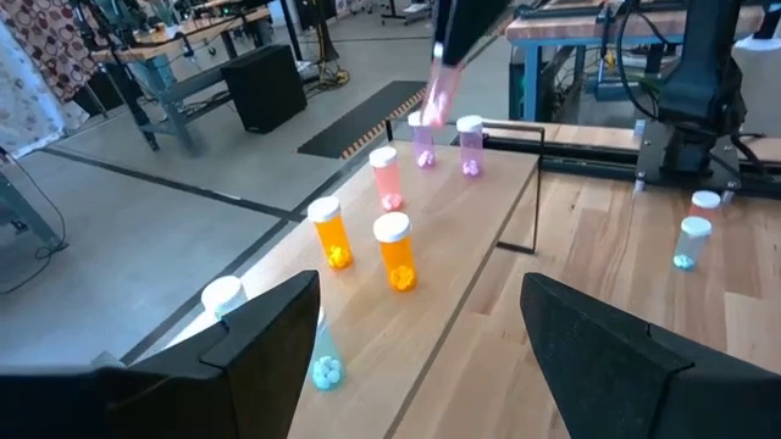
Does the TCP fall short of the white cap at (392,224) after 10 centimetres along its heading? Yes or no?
yes
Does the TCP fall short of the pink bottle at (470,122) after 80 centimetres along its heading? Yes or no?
no
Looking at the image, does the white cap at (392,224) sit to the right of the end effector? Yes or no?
no
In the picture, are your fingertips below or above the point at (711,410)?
above
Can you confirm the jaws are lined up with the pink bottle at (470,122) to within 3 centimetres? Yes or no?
no
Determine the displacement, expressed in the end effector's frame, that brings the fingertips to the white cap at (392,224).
1.1 centimetres to the left, 4.3 centimetres down, 17.1 centimetres forward
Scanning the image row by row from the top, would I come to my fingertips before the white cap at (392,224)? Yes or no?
no
